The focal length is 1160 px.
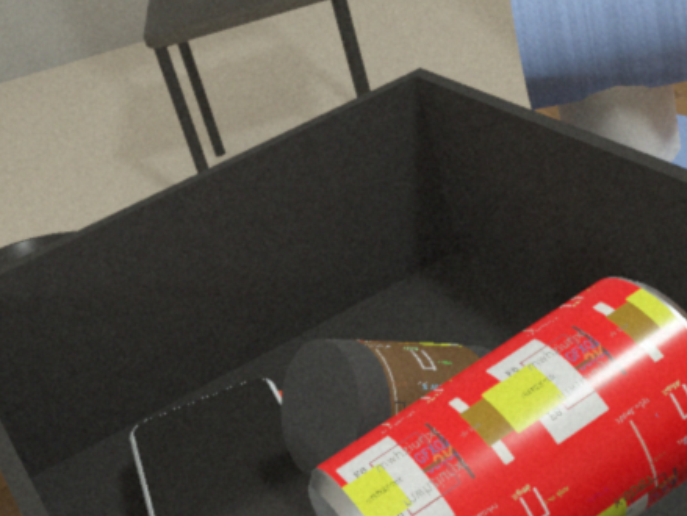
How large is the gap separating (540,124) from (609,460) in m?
0.255

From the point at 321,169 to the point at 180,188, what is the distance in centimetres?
8.3

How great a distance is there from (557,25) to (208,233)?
8.47 inches

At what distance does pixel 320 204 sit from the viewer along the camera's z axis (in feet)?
2.133

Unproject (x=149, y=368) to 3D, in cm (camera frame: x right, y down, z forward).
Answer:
(-10.6, 6.1, 63.3)

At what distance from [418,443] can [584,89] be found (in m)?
0.351

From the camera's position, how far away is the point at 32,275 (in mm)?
581

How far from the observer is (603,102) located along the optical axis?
0.646m

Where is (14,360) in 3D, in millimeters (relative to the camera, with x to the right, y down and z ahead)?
(-170, 53, 592)

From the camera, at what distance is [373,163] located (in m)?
0.658

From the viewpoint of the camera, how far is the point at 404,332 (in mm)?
650

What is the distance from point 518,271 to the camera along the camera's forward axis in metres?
0.652

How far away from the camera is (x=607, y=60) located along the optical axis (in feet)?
2.041

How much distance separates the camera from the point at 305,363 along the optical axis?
0.472 metres
